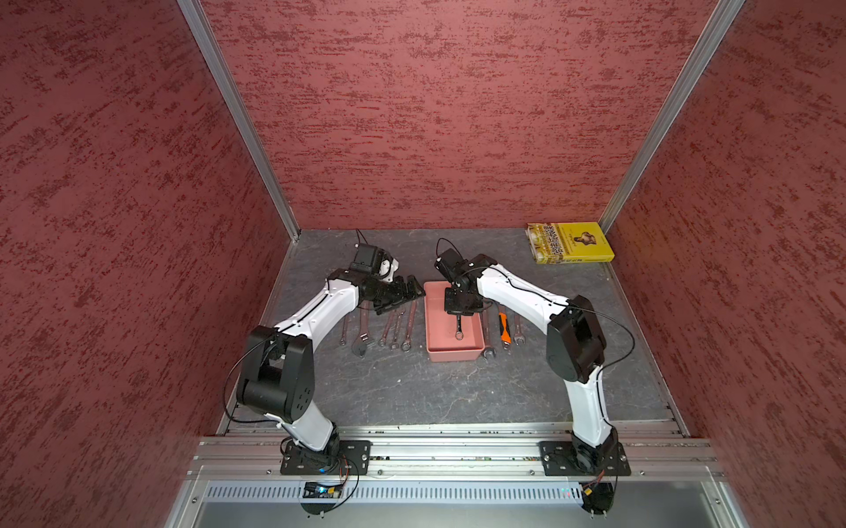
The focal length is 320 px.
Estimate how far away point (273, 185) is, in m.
1.07
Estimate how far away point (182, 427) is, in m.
0.72
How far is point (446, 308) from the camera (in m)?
0.83
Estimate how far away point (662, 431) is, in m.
0.83
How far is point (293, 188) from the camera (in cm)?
112.3
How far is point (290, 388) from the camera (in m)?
0.46
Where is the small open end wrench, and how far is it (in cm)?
(394, 345), 93.5 cm
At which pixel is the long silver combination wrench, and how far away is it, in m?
(488, 349), 0.928 m
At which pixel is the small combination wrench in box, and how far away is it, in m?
(343, 342), 0.943 m
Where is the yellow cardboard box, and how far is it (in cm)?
(583, 241), 116.7 cm
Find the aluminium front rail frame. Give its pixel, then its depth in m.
(414, 475), 0.739 m
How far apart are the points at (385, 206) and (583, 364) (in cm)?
86.2
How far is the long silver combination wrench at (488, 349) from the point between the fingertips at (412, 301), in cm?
26.7
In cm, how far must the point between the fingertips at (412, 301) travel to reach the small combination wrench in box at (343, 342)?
24.8
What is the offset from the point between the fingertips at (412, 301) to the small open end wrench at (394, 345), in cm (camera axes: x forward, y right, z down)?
4.3, -5.5, 13.5
